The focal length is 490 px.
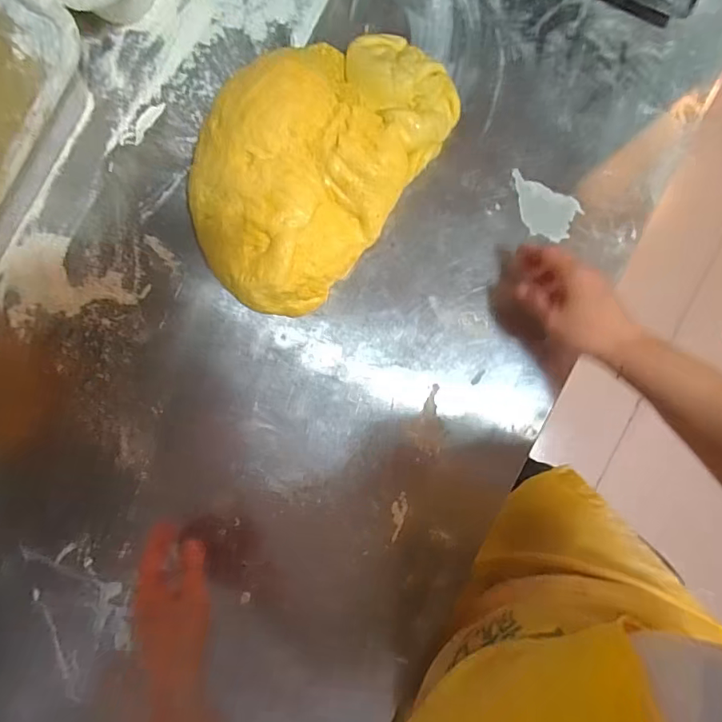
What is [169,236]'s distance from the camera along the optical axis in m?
0.541

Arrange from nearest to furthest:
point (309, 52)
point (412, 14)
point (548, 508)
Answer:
point (309, 52) < point (412, 14) < point (548, 508)

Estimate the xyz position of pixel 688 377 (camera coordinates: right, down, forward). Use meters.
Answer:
(0.233, 0.012, 0.340)

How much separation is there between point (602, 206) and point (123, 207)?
0.507 metres

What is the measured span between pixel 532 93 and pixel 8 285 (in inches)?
23.42

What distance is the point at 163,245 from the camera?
1.778ft

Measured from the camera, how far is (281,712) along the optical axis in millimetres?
526

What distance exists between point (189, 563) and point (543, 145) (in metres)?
0.541

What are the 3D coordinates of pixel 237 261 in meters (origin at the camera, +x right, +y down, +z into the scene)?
(-0.119, -0.095, 0.485)

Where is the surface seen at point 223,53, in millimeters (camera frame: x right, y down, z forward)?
(-147, -330, 548)

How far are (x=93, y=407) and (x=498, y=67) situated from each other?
562 mm

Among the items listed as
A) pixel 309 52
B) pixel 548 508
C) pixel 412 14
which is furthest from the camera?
pixel 548 508

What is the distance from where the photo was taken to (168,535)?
473 millimetres

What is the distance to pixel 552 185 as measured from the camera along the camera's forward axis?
515 millimetres

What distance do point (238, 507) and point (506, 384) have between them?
1.017 feet

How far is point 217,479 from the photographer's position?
0.529m

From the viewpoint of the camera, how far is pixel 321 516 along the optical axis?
51.6 centimetres

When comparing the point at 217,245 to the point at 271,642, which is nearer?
the point at 217,245

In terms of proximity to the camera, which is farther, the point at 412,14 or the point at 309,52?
the point at 412,14

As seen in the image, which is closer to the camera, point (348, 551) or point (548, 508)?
point (348, 551)

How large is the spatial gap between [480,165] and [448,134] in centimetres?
4.7

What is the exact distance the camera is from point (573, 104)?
51.8 centimetres

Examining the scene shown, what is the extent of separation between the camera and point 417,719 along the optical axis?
0.934 ft
